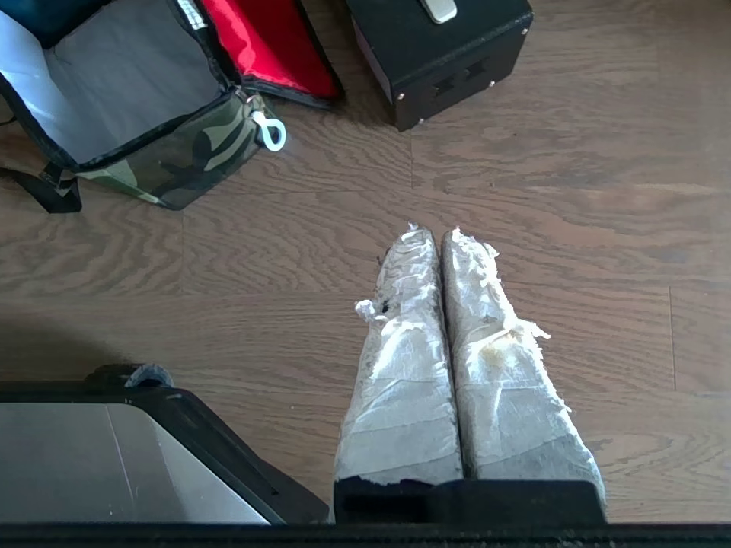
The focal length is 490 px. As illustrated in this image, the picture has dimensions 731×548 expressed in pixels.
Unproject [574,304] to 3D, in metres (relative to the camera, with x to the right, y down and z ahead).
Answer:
(0.257, 0.038, 0.596)

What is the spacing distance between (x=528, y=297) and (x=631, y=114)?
27.2 cm

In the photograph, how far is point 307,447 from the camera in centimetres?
62.6

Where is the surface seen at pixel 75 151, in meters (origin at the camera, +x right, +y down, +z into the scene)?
(-0.308, -0.130, 0.539)

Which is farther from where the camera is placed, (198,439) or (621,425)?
(621,425)

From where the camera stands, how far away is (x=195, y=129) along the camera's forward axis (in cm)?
51.8

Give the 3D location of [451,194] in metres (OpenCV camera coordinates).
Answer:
(0.108, -0.102, 0.629)

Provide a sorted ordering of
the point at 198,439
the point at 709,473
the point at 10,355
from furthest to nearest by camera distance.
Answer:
the point at 10,355 → the point at 709,473 → the point at 198,439

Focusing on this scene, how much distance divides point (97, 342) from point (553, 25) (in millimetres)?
728

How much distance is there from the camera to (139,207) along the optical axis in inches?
26.50

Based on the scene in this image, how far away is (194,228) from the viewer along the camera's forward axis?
2.171ft

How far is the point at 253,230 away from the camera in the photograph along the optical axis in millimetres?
653

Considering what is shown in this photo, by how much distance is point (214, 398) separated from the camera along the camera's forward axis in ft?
2.089

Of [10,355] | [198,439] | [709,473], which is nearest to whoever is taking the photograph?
[198,439]

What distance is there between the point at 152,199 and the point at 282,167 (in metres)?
0.163

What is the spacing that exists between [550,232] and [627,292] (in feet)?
0.392

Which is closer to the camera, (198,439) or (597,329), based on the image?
(198,439)

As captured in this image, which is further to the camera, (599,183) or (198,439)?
(599,183)

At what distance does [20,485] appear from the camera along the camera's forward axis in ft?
1.354

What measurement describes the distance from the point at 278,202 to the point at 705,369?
574 mm

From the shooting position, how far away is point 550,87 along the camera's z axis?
62.7 centimetres

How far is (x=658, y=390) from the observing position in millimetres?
578

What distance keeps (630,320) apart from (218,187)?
0.553 m
